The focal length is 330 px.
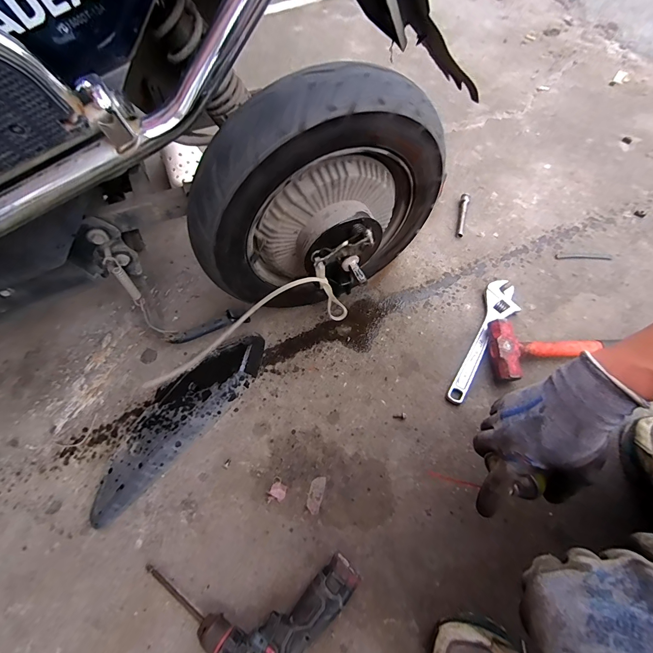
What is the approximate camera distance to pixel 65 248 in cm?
38.2

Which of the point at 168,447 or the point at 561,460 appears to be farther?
the point at 168,447

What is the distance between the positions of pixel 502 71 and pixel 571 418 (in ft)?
3.911

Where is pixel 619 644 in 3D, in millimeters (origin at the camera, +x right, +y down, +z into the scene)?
(120, 130, 130)

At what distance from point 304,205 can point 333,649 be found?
0.597 m

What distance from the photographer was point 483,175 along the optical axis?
32.99 inches

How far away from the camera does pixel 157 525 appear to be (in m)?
0.519

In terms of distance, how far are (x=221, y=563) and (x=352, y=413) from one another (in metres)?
0.307

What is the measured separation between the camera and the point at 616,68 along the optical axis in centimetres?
97.9

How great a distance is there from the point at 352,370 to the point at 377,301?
0.545 ft

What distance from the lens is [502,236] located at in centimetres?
74.9

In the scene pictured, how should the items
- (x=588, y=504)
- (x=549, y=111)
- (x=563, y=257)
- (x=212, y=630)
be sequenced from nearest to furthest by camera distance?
(x=212, y=630), (x=588, y=504), (x=563, y=257), (x=549, y=111)

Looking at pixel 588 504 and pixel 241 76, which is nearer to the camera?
pixel 588 504

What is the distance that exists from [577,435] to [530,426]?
3.7 centimetres

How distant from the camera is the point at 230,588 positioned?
0.478m

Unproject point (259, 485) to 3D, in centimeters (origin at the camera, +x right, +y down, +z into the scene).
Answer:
(-11.0, 26.5, 54.0)

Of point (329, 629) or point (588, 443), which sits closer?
point (588, 443)

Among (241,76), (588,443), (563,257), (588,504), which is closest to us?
(588,443)

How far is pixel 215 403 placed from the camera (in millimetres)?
580

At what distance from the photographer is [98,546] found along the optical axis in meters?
0.501

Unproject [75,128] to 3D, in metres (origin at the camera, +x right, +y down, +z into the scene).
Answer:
(-0.198, -0.157, 0.261)

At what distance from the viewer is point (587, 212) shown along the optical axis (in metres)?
0.757

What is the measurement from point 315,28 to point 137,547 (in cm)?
154.6
